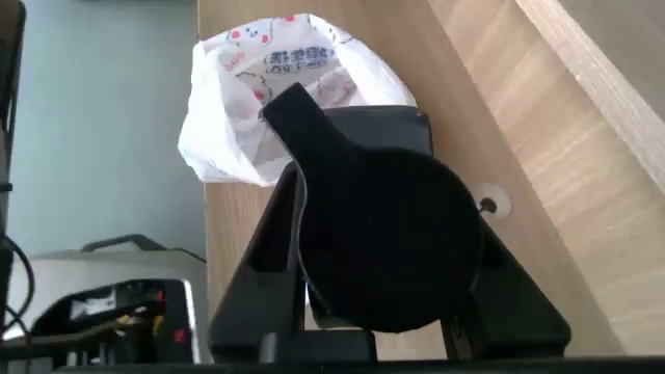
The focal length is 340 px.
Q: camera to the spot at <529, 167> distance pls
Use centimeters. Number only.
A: 51.8
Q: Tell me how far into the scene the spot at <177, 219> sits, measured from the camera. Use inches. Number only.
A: 45.9
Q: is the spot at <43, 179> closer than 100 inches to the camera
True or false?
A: true
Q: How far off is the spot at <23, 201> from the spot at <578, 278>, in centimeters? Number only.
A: 148.0
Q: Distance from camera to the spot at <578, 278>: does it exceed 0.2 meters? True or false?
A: true
